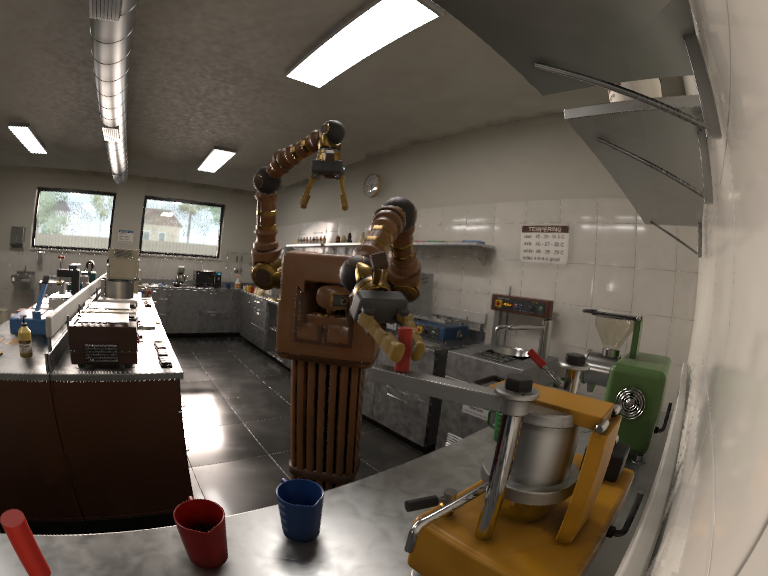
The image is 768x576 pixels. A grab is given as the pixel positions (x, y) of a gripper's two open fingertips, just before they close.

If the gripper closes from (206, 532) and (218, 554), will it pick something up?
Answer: Yes

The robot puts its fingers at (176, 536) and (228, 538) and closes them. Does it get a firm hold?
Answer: Yes

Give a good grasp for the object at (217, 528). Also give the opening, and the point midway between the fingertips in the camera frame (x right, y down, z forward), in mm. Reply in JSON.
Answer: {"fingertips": [[180, 543], [231, 535]], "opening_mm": 90, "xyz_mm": [-292, 414, 425]}

